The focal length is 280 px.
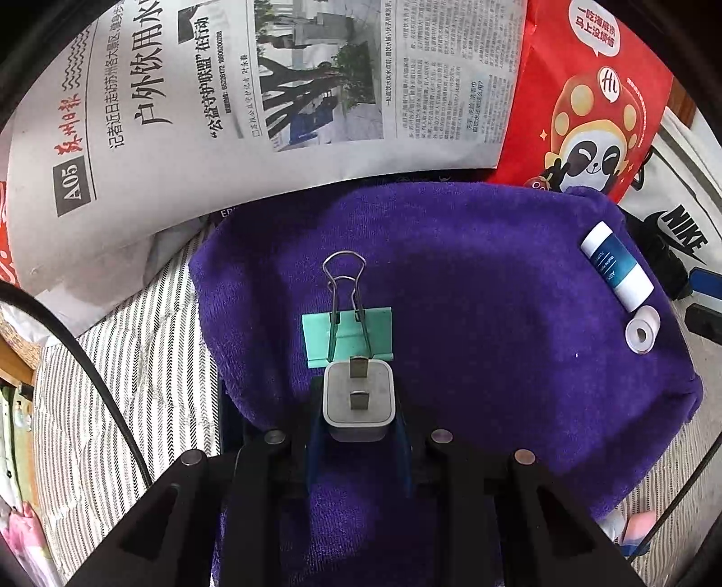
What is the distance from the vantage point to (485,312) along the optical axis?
0.15 metres

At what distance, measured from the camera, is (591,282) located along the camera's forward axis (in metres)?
0.16

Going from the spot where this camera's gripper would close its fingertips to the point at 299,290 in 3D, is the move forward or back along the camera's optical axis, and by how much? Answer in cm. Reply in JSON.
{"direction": "forward", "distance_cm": 1.9}

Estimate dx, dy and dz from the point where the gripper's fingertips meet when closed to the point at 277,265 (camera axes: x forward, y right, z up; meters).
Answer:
(0.018, -0.043, 0.061)

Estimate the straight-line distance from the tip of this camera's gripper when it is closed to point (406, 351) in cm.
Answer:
3.1

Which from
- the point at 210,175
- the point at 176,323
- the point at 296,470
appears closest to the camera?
the point at 296,470

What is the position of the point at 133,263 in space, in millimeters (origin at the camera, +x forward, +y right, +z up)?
(137, -147, 33)

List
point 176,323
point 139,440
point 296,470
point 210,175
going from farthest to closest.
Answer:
1. point 176,323
2. point 139,440
3. point 210,175
4. point 296,470

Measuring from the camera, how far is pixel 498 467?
0.06 metres

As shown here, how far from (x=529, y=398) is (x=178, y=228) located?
249 millimetres

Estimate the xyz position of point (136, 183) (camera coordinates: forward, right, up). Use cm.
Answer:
(6.2, -7.3, 4.3)

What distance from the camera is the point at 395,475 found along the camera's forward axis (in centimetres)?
10.8

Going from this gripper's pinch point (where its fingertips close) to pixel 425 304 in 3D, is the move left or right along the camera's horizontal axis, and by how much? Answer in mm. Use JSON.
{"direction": "right", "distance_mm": 38}

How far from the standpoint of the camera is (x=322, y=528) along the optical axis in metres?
0.09

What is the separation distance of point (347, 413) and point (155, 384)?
0.12 metres

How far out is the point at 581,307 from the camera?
0.15 m

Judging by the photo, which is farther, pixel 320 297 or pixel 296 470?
pixel 320 297

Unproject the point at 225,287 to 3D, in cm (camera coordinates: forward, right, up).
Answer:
(11.7, -6.0, 1.2)

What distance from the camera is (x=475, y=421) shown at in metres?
0.12

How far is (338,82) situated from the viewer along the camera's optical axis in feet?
0.32

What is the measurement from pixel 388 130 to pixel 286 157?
57 mm

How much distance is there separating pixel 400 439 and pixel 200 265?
125 millimetres

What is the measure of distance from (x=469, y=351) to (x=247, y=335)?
0.11 metres

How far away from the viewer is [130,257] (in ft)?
0.43

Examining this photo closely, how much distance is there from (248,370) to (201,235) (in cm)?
14.0

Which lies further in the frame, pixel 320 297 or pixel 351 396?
pixel 320 297

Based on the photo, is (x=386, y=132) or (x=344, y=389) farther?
(x=386, y=132)
